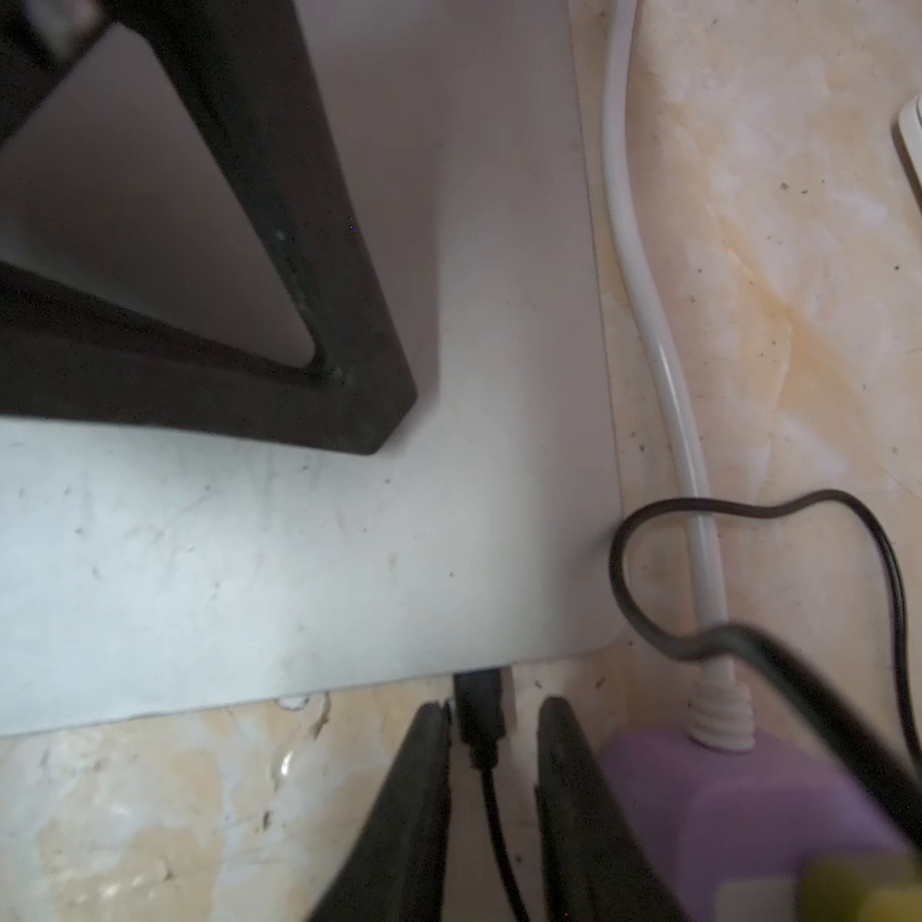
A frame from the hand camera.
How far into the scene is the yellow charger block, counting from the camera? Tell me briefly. Estimated at 8.4 centimetres.
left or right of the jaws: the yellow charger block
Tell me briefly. Right, that's it.
